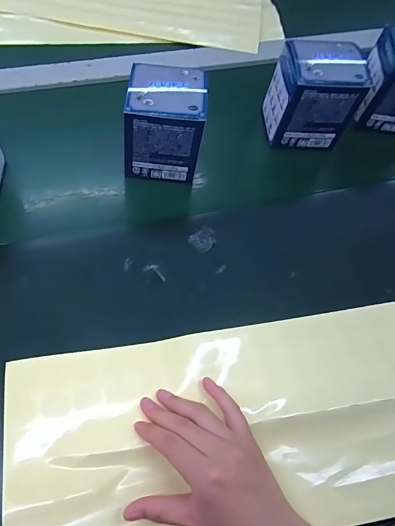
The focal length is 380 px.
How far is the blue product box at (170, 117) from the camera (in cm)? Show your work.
Opposite edges: (165, 67), (165, 181)
Actual size ≈ 12.7 cm
Apparent size = 181 - 67 = 114 px
Distance from the camera = focal length * actual size / apparent size = 380 * 12.7 / 114 = 42.3 cm
